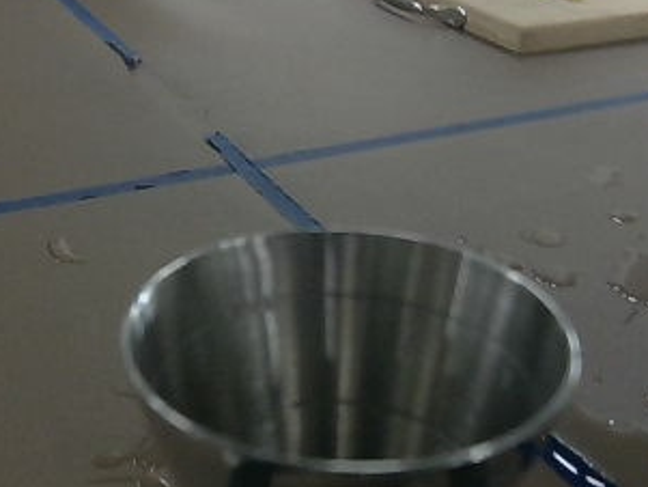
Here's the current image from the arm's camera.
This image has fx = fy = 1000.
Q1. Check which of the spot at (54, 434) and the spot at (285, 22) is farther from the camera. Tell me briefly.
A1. Looks like the spot at (285, 22).

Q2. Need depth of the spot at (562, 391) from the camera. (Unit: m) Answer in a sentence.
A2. I'd estimate 0.106 meters.

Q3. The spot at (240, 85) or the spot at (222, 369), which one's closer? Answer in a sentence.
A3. I'd say the spot at (222, 369).

